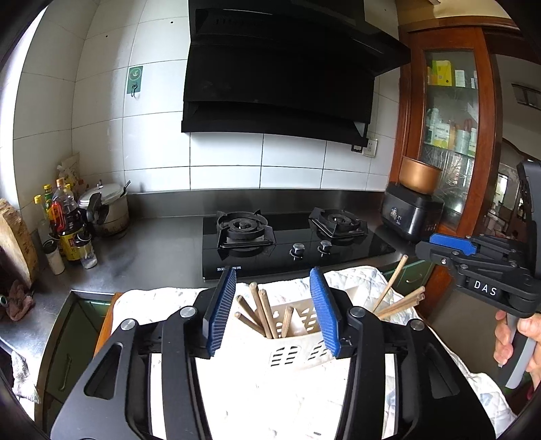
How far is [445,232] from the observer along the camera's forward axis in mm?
836

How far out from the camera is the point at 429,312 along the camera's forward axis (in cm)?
89.7

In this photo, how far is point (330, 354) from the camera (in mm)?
309

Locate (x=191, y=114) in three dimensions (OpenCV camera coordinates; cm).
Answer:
(-33.0, -42.1, 72.1)

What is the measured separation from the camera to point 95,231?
630 mm

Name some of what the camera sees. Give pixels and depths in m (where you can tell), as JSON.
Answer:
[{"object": "rice cooker", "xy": [413, 213], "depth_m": 0.799}, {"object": "pressure cooker", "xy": [108, 210], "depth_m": 0.614}, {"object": "range hood", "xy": [281, 74], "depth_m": 0.715}, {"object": "white quilted cloth", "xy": [257, 399]}, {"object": "white slotted utensil holder", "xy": [298, 338], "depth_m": 0.241}, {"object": "black gas hob", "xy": [291, 237], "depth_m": 0.825}]

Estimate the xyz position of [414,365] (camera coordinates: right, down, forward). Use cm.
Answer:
(4.9, 5.1, 4.6)

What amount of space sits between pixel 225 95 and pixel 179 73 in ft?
0.863

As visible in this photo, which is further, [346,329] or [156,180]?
[156,180]

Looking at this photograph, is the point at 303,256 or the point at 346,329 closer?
the point at 346,329

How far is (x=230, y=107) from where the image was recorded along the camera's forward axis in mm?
756

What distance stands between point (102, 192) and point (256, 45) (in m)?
0.846

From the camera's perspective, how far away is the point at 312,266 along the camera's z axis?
0.659 m

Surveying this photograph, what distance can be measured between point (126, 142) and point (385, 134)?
4.621 feet

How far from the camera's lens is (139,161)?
782 mm

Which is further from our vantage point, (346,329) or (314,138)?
(314,138)

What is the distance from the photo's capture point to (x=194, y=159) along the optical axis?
0.863 metres

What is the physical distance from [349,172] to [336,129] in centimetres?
28.9
